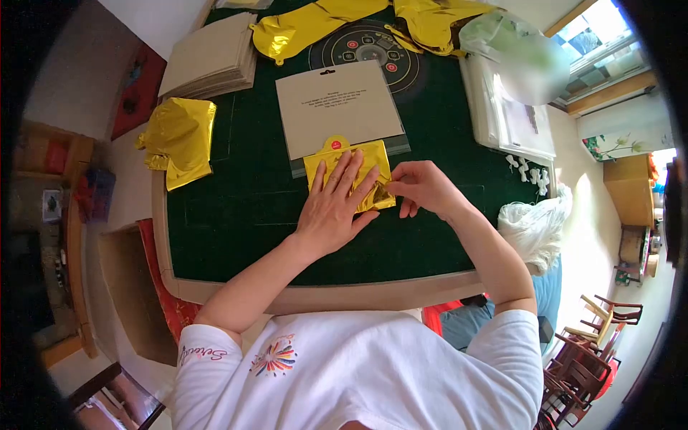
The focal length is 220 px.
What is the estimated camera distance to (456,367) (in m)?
0.184

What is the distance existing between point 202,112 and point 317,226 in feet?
0.998

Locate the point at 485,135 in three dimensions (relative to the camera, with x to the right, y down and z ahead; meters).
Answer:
(0.256, -0.140, 0.326)

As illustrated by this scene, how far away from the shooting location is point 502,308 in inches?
10.15

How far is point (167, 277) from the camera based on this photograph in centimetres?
32.9

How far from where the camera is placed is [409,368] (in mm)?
199

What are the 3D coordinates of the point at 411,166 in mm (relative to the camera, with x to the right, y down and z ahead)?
(95, -66, 305)

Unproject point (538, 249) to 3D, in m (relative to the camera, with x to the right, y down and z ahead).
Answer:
(0.421, 0.082, 0.339)

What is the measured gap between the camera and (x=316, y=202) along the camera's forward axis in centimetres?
31.6

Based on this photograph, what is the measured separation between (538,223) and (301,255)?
435 mm

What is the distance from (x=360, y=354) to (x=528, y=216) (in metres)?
0.389

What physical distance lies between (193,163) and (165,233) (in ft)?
0.529

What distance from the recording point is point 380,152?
0.324m

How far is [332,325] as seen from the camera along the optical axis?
0.927ft

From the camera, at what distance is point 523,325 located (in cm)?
19.3

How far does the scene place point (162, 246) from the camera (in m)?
0.327
